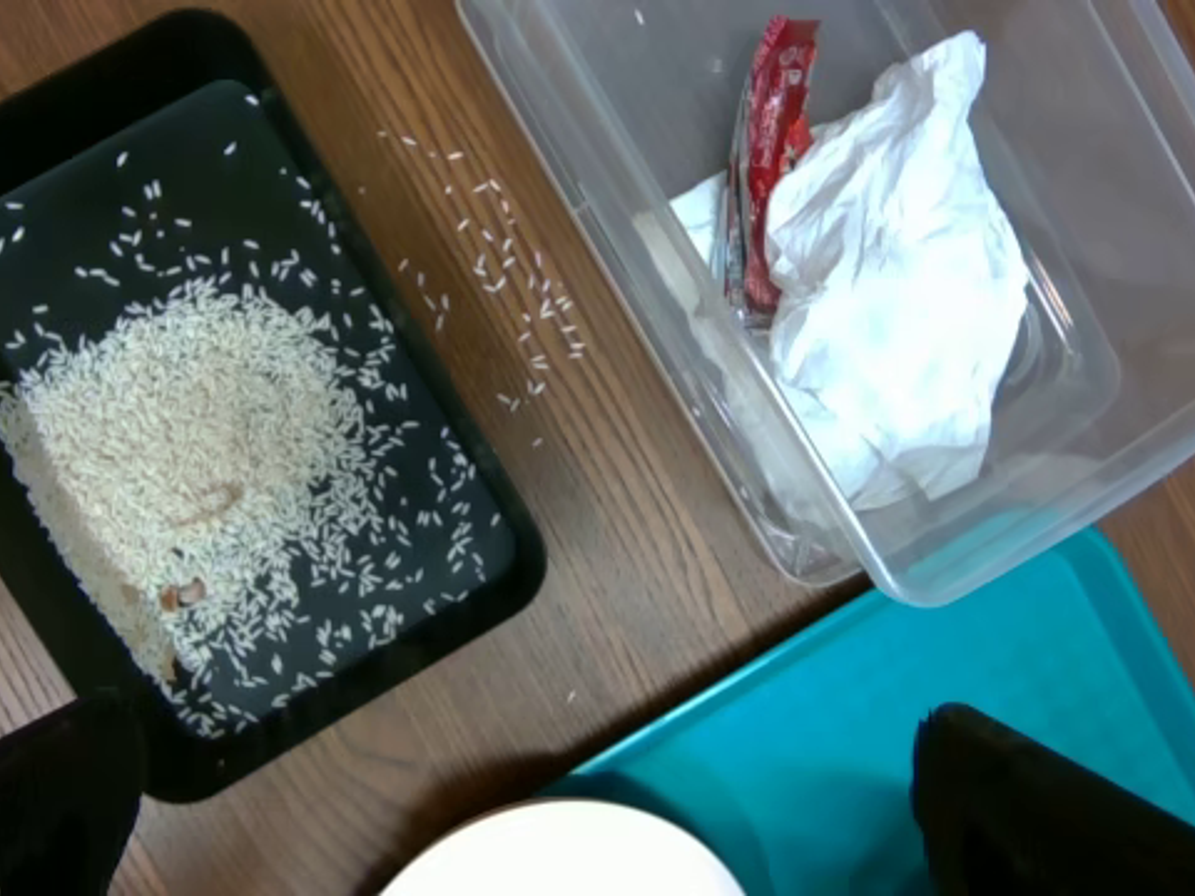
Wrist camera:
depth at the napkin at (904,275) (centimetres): 32.6
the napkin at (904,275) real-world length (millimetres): 166
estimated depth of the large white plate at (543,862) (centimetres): 34.6
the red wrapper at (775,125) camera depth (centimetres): 34.1
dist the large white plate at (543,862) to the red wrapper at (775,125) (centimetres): 32.9
